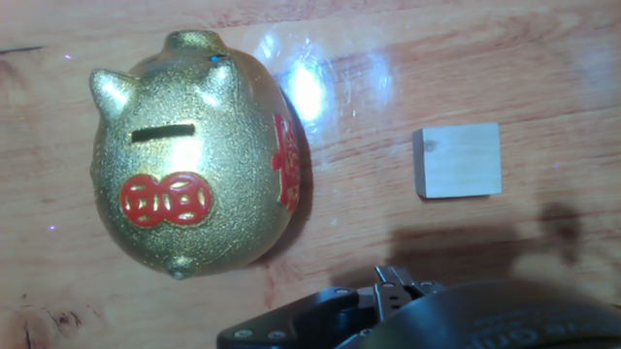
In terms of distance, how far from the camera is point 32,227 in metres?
0.374

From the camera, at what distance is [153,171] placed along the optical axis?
238 millimetres

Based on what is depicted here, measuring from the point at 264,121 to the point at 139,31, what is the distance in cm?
17.4

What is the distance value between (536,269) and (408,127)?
5.92 inches

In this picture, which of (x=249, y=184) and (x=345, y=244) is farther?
(x=345, y=244)

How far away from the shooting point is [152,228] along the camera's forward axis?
243 mm

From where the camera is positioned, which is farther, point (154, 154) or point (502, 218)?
point (502, 218)

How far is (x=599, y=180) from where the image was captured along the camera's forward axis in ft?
1.116

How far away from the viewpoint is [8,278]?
1.241 ft

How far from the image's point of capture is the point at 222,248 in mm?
256

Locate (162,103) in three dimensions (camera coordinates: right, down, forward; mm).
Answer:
(-85, -41, 244)

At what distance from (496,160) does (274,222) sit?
0.510 feet

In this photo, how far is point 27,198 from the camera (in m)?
0.373

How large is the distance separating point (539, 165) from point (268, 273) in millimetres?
231

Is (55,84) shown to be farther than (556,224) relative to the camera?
Yes

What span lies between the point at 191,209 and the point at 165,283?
0.159 meters

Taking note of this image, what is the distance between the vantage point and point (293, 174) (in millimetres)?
286

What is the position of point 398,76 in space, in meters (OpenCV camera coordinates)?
(0.065, -0.079, 0.346)

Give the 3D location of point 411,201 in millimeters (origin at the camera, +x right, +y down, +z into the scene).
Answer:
(76, 20, 350)

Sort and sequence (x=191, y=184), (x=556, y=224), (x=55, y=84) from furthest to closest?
1. (x=55, y=84)
2. (x=556, y=224)
3. (x=191, y=184)

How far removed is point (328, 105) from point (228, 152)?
13.0cm

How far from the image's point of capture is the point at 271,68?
0.353m

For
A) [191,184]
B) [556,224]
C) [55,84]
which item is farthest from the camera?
[55,84]
